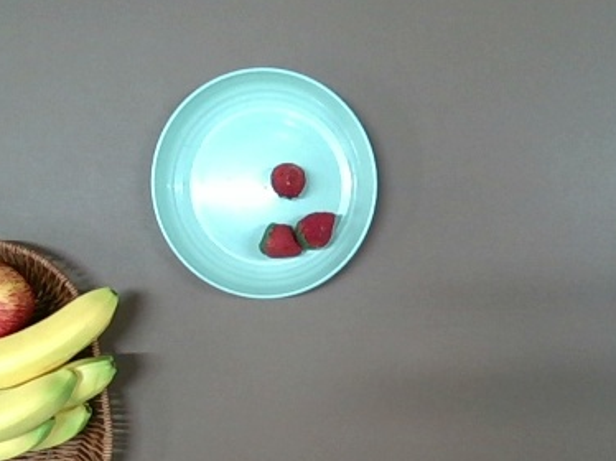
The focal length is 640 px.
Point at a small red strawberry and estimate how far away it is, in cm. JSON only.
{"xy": [317, 228], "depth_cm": 55.7}
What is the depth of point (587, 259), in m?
0.583
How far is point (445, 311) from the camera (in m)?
0.594
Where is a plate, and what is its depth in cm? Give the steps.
Position in the image: (254, 121)
Edge pixels: (264, 68), (264, 297)
Apparent span = 297 - 68 = 229 px
Physical span ≈ 19.7 cm
Depth = focal length * physical span / apparent span = 640 * 19.7 / 229 = 55.1 cm
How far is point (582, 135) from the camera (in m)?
0.567
